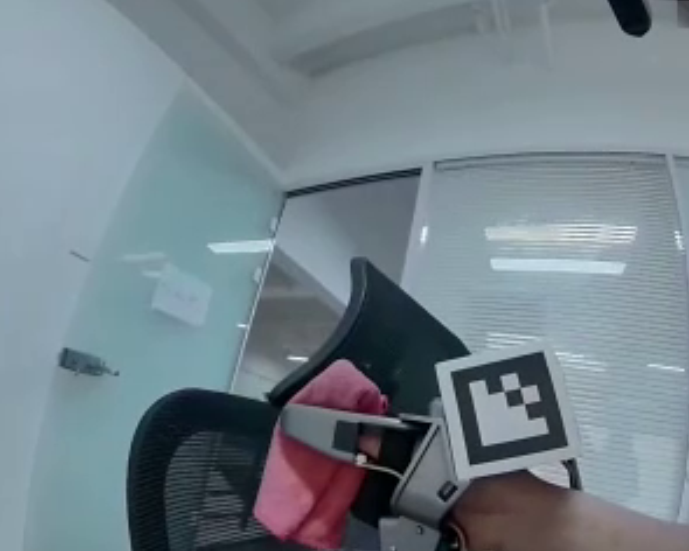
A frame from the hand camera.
Query: Would the spot at pixel [627, 381] be more than 460 millimetres from the camera in this shot? Write 1 for yes and 0 for no.
Result: 1
Query: What's the range from the camera to the spot at pixel [127, 99]? Tell me briefly.
Result: 1422 millimetres or so.
Query: Depth reading at the spot at pixel [61, 204]? Tell me briefly.
Result: The spot at pixel [61, 204] sits about 1166 millimetres away.
Query: The spot at pixel [204, 496] is how far from the camera? Tell me briefly.
Result: It's about 253 millimetres away.
Query: Depth difference? the spot at pixel [246, 363] vs. the spot at pixel [400, 423]. Tell me briefly.
Result: Estimated 1691 millimetres.
Query: How far does the spot at pixel [400, 423] sit from the spot at pixel [246, 363]? Tell me briefly.
Result: Roughly 1833 millimetres.
